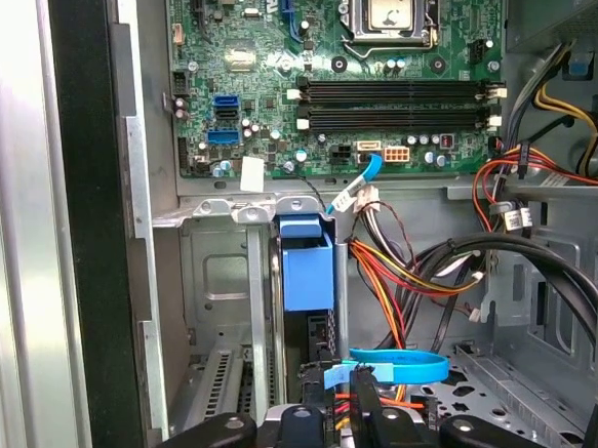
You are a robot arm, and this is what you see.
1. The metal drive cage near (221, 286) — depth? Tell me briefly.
Depth: 32.7 cm.
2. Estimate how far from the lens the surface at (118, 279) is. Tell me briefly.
The surface at (118, 279) sits about 14.9 cm away.
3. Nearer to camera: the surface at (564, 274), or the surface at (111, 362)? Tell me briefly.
Going with the surface at (111, 362).
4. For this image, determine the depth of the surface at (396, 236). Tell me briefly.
Around 32.9 cm.
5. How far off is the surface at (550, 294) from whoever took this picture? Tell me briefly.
Estimated at 27.1 cm.
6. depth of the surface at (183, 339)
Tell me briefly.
Close to 30.0 cm.
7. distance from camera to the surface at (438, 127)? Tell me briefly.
The surface at (438, 127) sits about 30.6 cm away.
